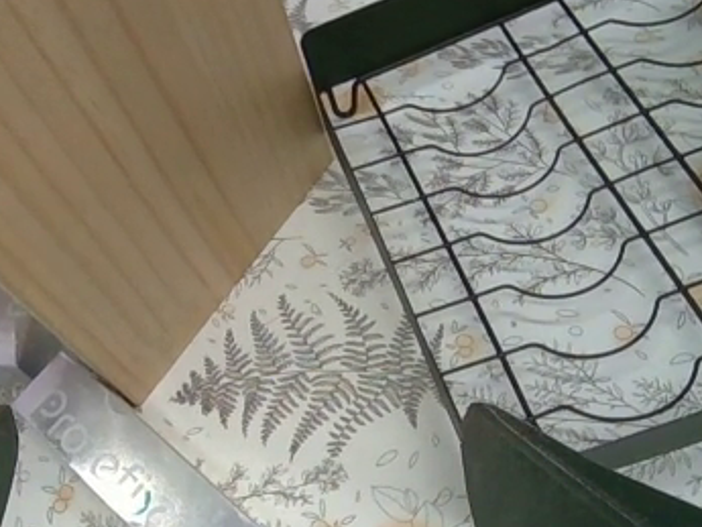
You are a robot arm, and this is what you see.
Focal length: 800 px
Prompt: What depth would a depth sensor at the camera report for the spot at (74, 47), in mm?
Response: 315 mm.

Prompt: I'd like the distance from the camera to the spot at (499, 161). In mm, please.
Response: 488 mm.

Prompt: Roughly how far is the spot at (74, 47) from the spot at (176, 218) in the actual scene, in mm?
Response: 116 mm.

Prompt: Depth reading at the spot at (682, 342), in mm?
Response: 414 mm.

Prompt: Distance of the spot at (176, 218) from the lens, in mm?
Response: 410 mm.

Prompt: Could you estimate how far the spot at (353, 432) is from the camera, in mm?
Response: 421 mm.

Prompt: Where along the depth axis is the spot at (485, 308), counting from the camera, in mm?
Response: 444 mm.

